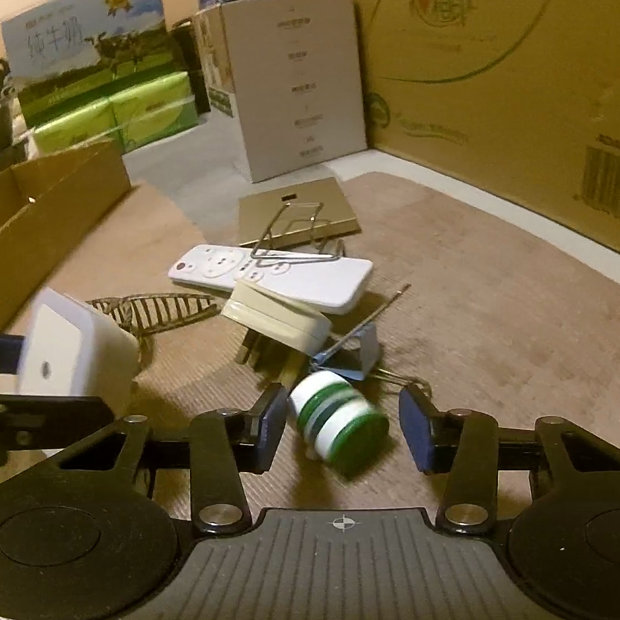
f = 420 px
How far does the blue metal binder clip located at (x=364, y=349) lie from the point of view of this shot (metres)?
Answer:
0.189
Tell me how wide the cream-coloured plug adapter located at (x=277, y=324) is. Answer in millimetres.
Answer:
19
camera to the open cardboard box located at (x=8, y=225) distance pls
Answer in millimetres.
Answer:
260
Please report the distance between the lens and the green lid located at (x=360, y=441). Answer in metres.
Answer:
0.145
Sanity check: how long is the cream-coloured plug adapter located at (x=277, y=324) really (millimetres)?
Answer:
50
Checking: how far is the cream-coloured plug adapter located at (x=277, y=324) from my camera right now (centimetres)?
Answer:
18.8
